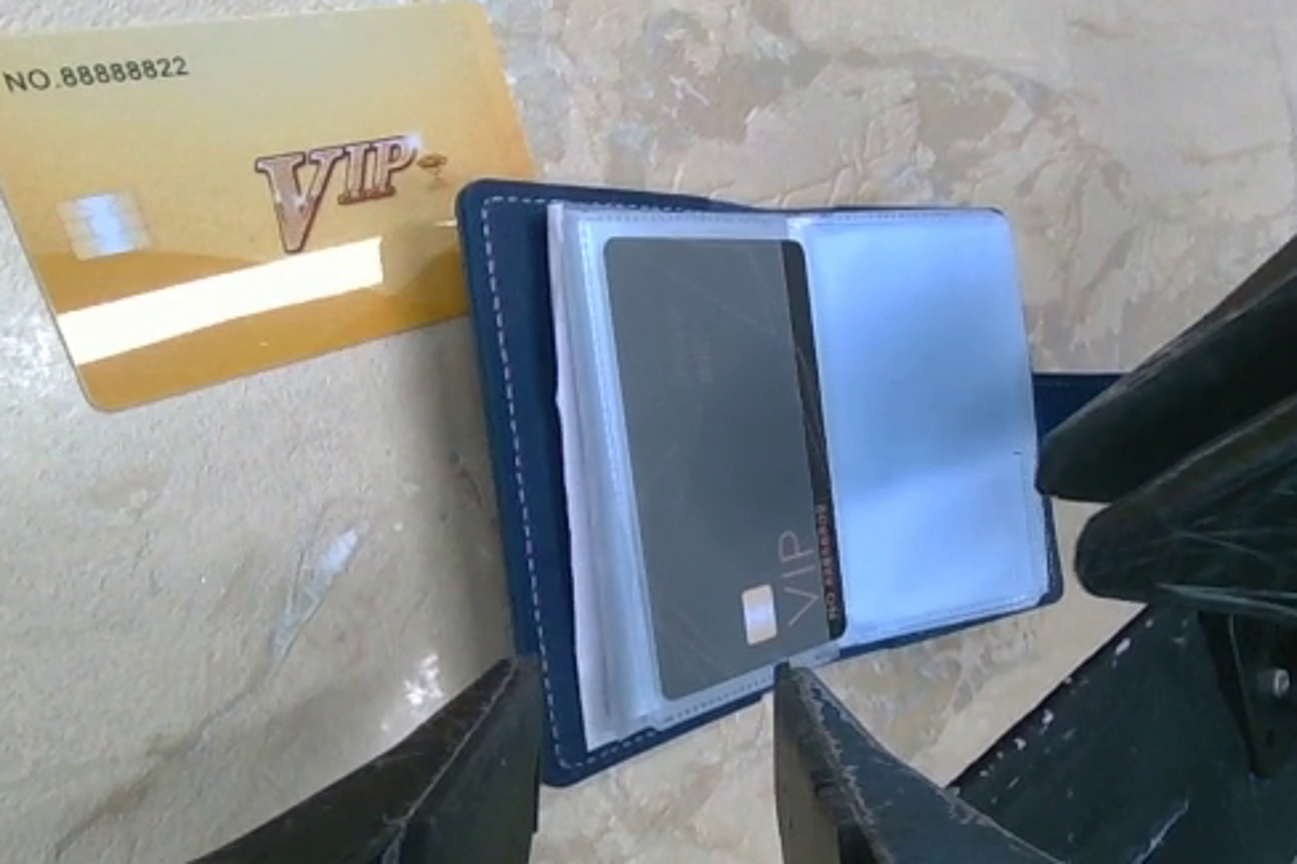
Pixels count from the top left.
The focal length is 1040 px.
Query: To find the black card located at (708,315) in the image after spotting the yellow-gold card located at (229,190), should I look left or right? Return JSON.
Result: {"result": "right"}
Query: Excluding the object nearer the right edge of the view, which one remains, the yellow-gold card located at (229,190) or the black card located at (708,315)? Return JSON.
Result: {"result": "the yellow-gold card"}
